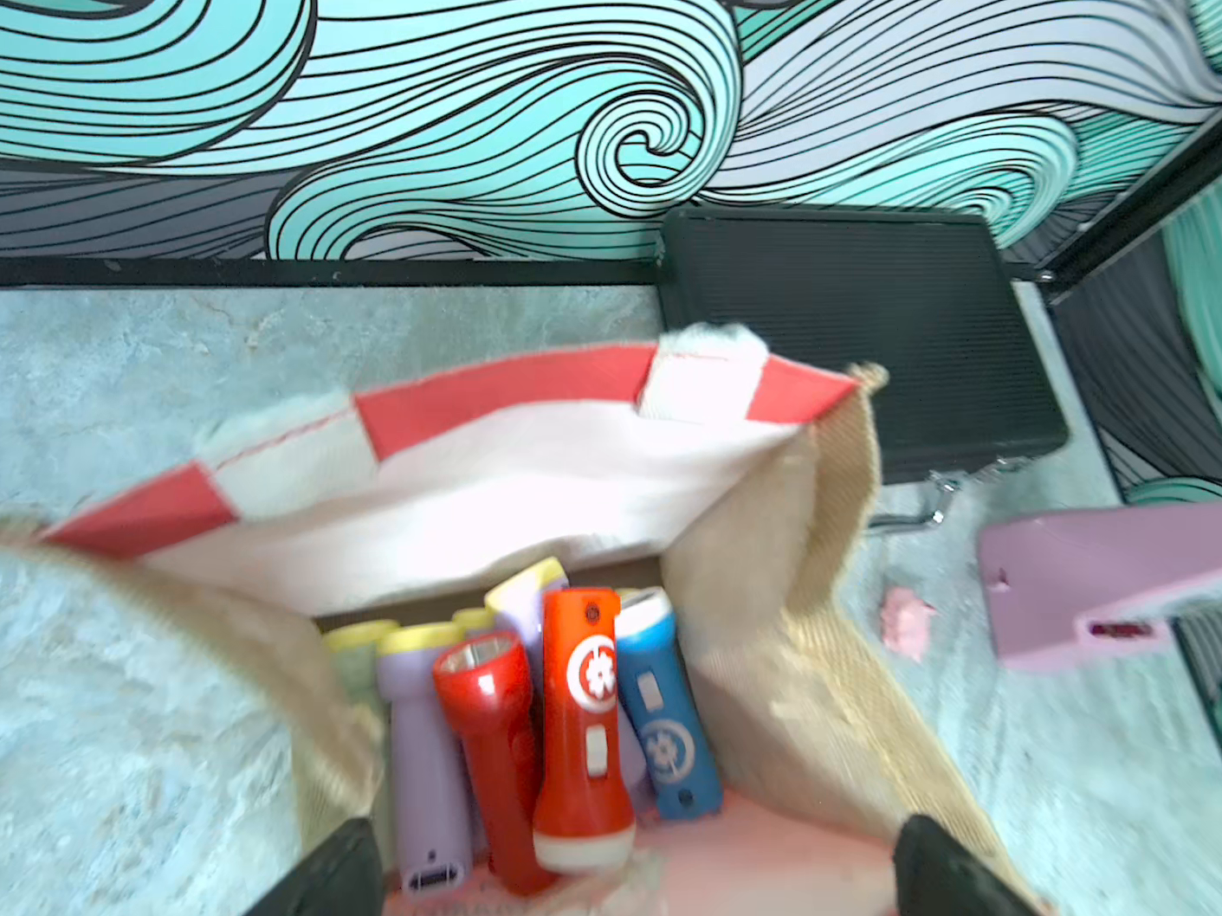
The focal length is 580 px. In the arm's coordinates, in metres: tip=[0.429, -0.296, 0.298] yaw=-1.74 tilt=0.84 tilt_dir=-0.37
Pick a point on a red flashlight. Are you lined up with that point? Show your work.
Red flashlight: pixel (490, 758)
Spot straight below the gripper: (547, 769)
Error right in the picture: about -0.027 m
Error up in the picture: about 0.004 m
Picture right, in the arm's axes = (cos(yaw), sin(yaw)) = (cos(-1.74), sin(-1.74)) = (-0.168, -0.986)
Picture up, in the arm's axes = (-sin(yaw), cos(yaw)) = (0.986, -0.168)
Move = error right * picture right + error up * picture up = -0.027 * (-0.168, -0.986) + 0.004 * (0.986, -0.168) = (0.008, 0.026) m
Goal = tip + move = (0.429, -0.296) + (0.008, 0.026) = (0.437, -0.270) m
Distance to move = sqrt(0.008^2 + 0.026^2) = 0.027 m
Lined up (within 0.02 m)? 0.027 >= 0.02, so no
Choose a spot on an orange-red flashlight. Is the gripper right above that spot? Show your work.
Orange-red flashlight: pixel (585, 730)
Spot straight below the gripper: (547, 769)
Error right in the picture: about 0.017 m
Error up in the picture: about 0.016 m
Picture right, in the arm's axes = (cos(yaw), sin(yaw)) = (cos(-1.74), sin(-1.74)) = (-0.168, -0.986)
Picture up, in the arm's axes = (-sin(yaw), cos(yaw)) = (0.986, -0.168)
Move = error right * picture right + error up * picture up = 0.017 * (-0.168, -0.986) + 0.016 * (0.986, -0.168) = (0.013, -0.019) m
Goal = tip + move = (0.429, -0.296) + (0.013, -0.019) = (0.442, -0.315) m
Distance to move = sqrt(0.013^2 + (-0.019)^2) = 0.023 m
Lined up (within 0.02 m)? 0.023 >= 0.02, so no
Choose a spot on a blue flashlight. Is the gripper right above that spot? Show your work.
Blue flashlight: pixel (664, 742)
Spot straight below the gripper: (547, 769)
Error right in the picture: about 0.064 m
Error up in the picture: about 0.011 m
Picture right, in the arm's axes = (cos(yaw), sin(yaw)) = (cos(-1.74), sin(-1.74)) = (-0.168, -0.986)
Picture up, in the arm's axes = (-sin(yaw), cos(yaw)) = (0.986, -0.168)
Move = error right * picture right + error up * picture up = 0.064 * (-0.168, -0.986) + 0.011 * (0.986, -0.168) = (0.000, -0.065) m
Goal = tip + move = (0.429, -0.296) + (0.000, -0.065) = (0.429, -0.361) m
Distance to move = sqrt(0.000^2 + (-0.065)^2) = 0.065 m
Lined up (within 0.02 m)? 0.065 >= 0.02, so no
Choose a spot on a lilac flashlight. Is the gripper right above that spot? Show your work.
Lilac flashlight: pixel (423, 767)
Spot straight below the gripper: (547, 769)
Error right in the picture: about -0.060 m
Error up in the picture: about 0.000 m
Picture right, in the arm's axes = (cos(yaw), sin(yaw)) = (cos(-1.74), sin(-1.74)) = (-0.168, -0.986)
Picture up, in the arm's axes = (-sin(yaw), cos(yaw)) = (0.986, -0.168)
Move = error right * picture right + error up * picture up = -0.060 * (-0.168, -0.986) + 0.000 * (0.986, -0.168) = (0.010, 0.059) m
Goal = tip + move = (0.429, -0.296) + (0.010, 0.059) = (0.439, -0.237) m
Distance to move = sqrt(0.010^2 + 0.059^2) = 0.060 m
Lined up (within 0.02 m)? 0.060 >= 0.02, so no
